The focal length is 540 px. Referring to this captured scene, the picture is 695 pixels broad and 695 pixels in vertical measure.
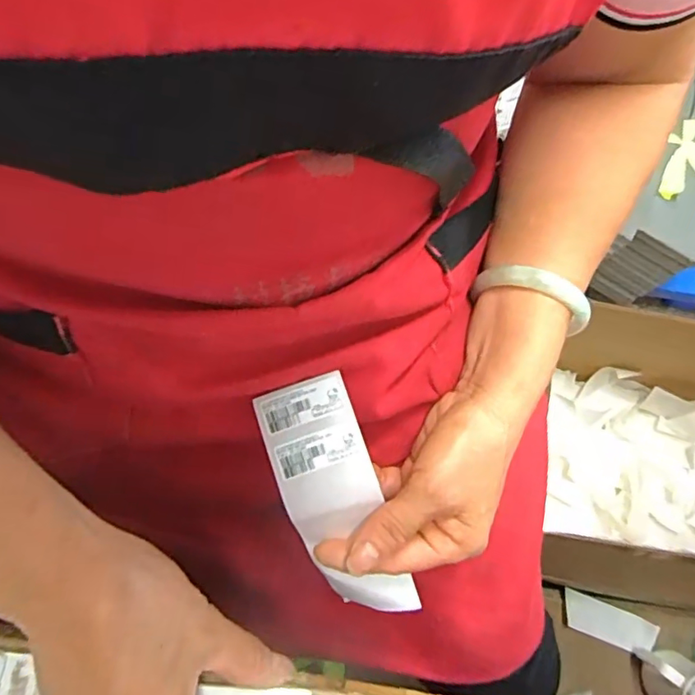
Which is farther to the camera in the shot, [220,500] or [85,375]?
[220,500]

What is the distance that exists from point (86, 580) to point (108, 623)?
0.063 feet

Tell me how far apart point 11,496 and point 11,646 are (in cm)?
10.7

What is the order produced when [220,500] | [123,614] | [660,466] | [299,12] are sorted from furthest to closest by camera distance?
[660,466]
[220,500]
[123,614]
[299,12]

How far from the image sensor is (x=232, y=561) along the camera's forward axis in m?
0.42

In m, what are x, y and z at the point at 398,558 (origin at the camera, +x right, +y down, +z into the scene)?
(0.028, 0.115, 0.291)

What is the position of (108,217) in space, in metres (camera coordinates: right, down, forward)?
(-0.091, -0.050, 0.204)

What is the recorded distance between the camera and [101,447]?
0.34 meters

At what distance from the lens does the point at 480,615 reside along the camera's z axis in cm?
36.1

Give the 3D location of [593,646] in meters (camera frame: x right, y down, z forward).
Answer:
(0.373, 0.453, 0.813)

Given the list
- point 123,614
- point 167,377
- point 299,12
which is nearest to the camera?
point 299,12

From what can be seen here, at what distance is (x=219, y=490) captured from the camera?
371 millimetres

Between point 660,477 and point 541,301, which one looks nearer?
point 541,301

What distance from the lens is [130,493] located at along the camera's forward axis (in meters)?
0.39

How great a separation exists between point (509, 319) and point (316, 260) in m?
0.12

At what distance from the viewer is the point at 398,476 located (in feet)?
1.11

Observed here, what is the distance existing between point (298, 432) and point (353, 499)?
0.05 metres

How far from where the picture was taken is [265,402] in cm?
29.5

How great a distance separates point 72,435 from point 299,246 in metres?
0.20

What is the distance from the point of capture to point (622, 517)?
94.3cm

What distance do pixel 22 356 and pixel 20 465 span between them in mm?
58

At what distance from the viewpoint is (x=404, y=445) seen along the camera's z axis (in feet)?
1.11

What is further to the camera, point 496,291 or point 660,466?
point 660,466
